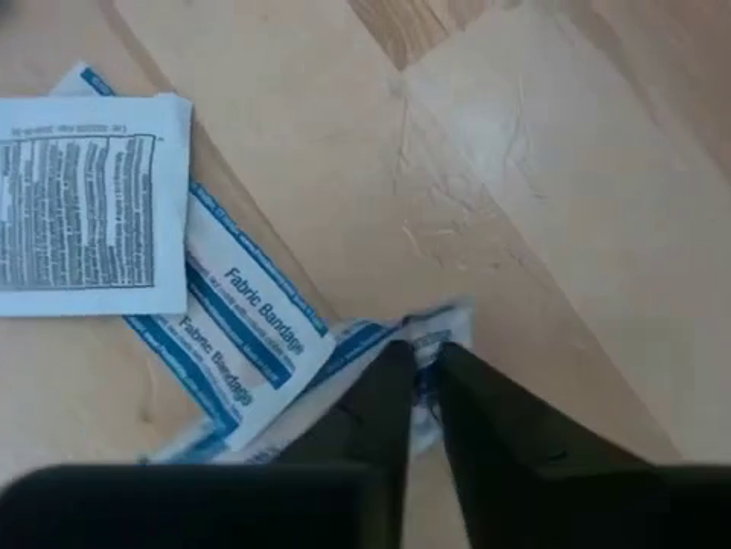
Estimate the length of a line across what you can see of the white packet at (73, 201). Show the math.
Real size ~ 4.1 cm
Endpoints: (72, 98), (76, 314)
Size in the image = sqrt((76 - 72)**2 + (314 - 98)**2) = 216 px
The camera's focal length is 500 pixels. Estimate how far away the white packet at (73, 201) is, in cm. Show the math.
Depth = focal length * real size / size in the image = 500 * 4.1 / 216 = 9.5 cm
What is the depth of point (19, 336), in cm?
9.1
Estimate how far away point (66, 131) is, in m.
0.090
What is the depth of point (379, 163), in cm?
9.0
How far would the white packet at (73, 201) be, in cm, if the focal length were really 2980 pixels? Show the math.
Depth = focal length * real size / size in the image = 2980 * 4.1 / 216 = 56.6 cm
